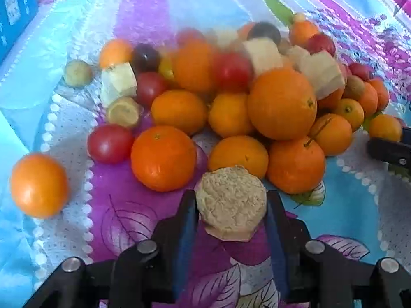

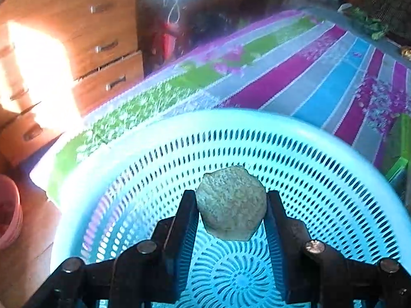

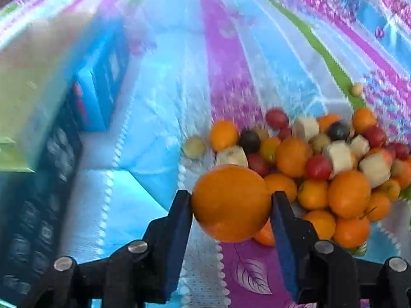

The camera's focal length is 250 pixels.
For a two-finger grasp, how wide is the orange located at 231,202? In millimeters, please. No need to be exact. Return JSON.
{"answer_mm": 36}
